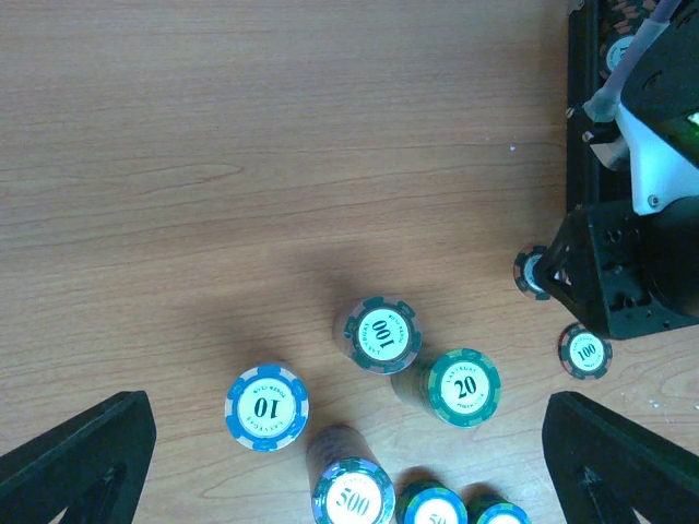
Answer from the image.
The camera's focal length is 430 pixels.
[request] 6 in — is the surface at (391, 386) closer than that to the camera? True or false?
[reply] False.
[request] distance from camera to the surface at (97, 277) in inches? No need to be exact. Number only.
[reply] 11
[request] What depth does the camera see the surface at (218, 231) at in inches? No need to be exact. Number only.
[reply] 11
